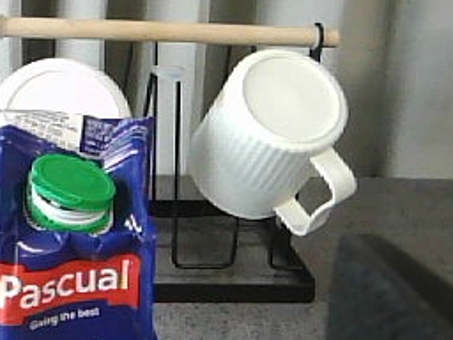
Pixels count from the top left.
Work out how far the cup at (275, 121) is from the camera's viewpoint. (in mm)
531 millimetres
How much is the width of the cup at (275, 121) in mm?
99 millimetres
